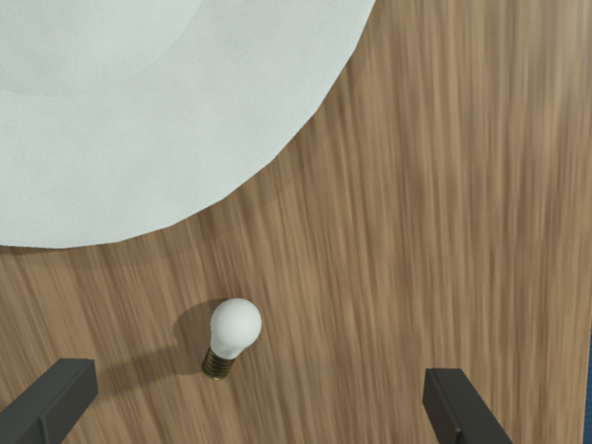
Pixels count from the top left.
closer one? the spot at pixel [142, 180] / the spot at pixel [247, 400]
The spot at pixel [142, 180]
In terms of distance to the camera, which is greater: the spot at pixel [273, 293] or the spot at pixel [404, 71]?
The spot at pixel [273, 293]
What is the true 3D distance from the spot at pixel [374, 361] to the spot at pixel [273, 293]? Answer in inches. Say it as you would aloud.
Two inches
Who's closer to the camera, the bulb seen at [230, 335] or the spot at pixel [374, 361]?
The bulb seen at [230, 335]
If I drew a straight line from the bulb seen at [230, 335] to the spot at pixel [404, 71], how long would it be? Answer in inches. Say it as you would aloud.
Four inches
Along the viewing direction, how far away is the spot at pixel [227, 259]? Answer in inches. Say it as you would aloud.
Six inches
